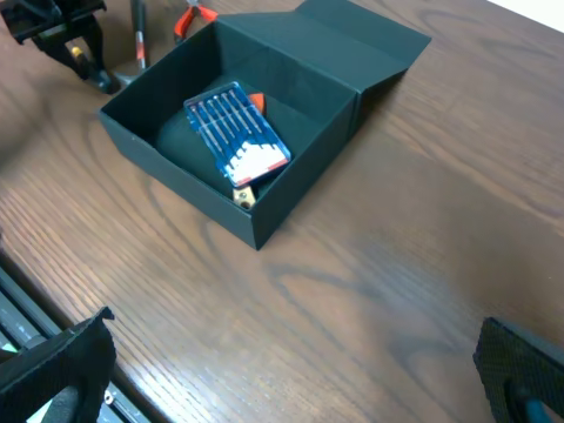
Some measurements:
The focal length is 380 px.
- The container @ (286, 193) sideways from the fingers: how far? Measure in cm.
- 0.7 centimeters left
- Fingertips: closer than 10 centimeters to the rail @ (15, 316)?
- no
- Is the gripper going to be short of the container @ (286, 193) even after moving 54 centimeters in the direction it points?
- no
